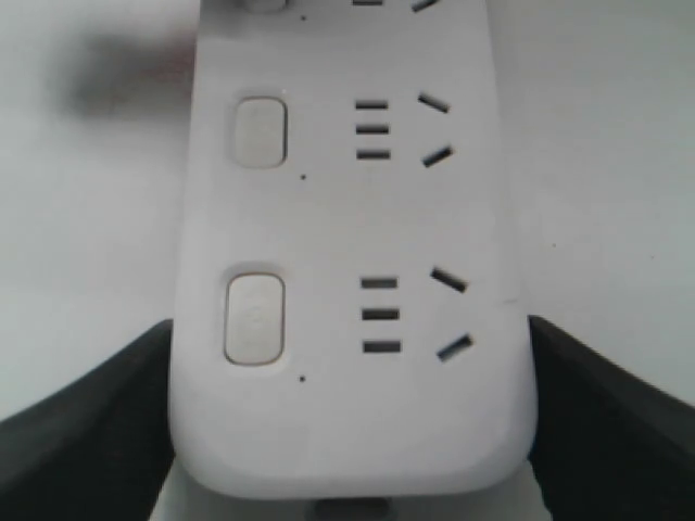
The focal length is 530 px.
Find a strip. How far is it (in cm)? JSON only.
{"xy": [348, 217], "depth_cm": 10.7}
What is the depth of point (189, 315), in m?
0.100
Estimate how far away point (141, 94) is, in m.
0.148
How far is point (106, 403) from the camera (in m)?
0.082
